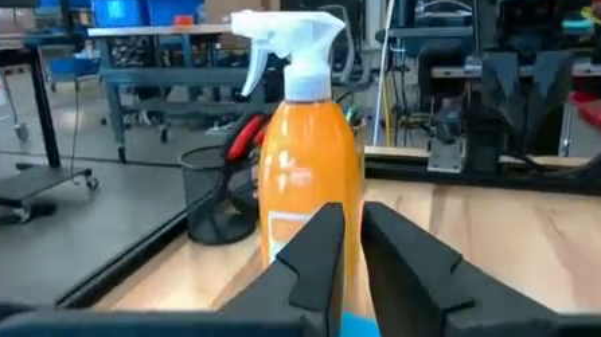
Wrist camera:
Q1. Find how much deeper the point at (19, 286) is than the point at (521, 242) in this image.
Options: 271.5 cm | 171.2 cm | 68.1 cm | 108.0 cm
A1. 171.2 cm

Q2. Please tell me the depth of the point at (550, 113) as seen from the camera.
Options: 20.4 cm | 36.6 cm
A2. 36.6 cm

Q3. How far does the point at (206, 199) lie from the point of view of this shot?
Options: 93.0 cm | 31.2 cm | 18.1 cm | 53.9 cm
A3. 53.9 cm

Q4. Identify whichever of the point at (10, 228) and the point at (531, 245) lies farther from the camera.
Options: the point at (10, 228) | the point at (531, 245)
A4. the point at (10, 228)

